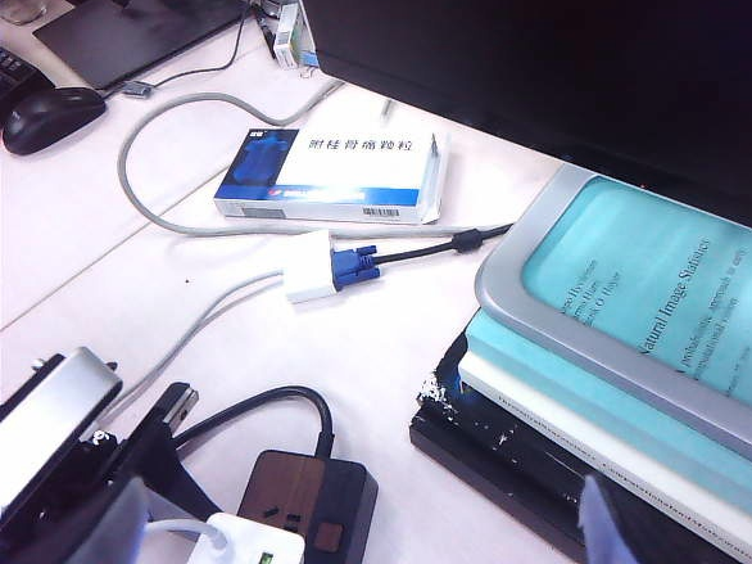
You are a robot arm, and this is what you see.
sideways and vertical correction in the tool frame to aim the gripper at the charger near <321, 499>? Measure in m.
Left by 0.051 m / down by 0.220 m
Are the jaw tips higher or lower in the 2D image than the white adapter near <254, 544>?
Higher
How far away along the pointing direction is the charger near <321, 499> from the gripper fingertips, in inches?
Approximately 6.1 in
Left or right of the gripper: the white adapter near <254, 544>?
Left
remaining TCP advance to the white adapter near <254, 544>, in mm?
Approximately 86 mm
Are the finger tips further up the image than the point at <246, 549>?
Yes
